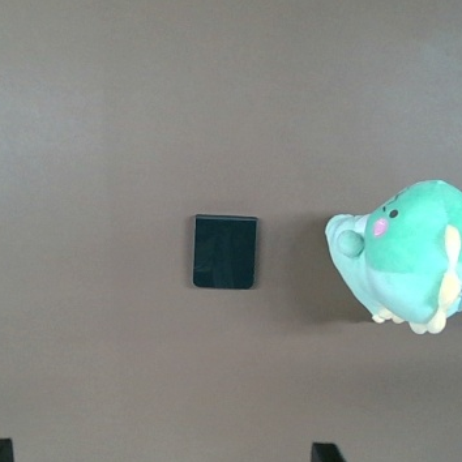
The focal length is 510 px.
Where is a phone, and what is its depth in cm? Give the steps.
Pixel: (223, 251)
Edge pixels: (223, 289), (226, 216)
Apparent span = sqrt((226 - 223)^2 + (289 - 216)^2) = 73 px
Physical span: about 8.6 cm
Distance from the camera = focal length * physical span / apparent span = 510 * 8.6 / 73 = 60.1 cm
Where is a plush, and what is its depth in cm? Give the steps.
Pixel: (415, 253)
Edge pixels: (391, 198), (443, 325)
Apparent span = sqrt((443 - 391)^2 + (325 - 198)^2) = 137 px
Physical span: about 11.8 cm
Distance from the camera = focal length * physical span / apparent span = 510 * 11.8 / 137 = 43.9 cm
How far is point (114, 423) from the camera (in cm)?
63.5
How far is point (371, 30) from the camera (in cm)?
55.7
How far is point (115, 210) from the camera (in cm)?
59.4
